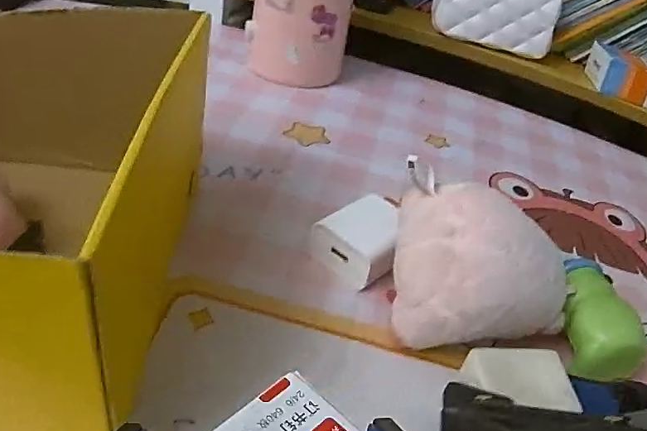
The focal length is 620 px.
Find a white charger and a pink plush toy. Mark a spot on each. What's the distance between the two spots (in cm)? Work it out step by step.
White charger: pixel (354, 241), depth ≈ 34.1 cm
Pink plush toy: pixel (478, 271), depth ≈ 26.9 cm
Gap across the image ≈ 5.0 cm
Depth gap = 34.1 - 26.9 = 7.2 cm
Total distance = sqrt(gap across the image^2 + depth gap^2) = sqrt(5.0^2 + 7.2^2) = 8.8 cm
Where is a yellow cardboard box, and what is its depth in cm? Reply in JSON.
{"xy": [18, 350], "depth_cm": 19.7}
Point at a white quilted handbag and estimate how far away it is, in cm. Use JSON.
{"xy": [488, 2], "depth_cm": 54.0}
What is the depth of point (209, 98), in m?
0.499
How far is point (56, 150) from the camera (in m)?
0.392
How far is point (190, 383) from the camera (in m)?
0.293
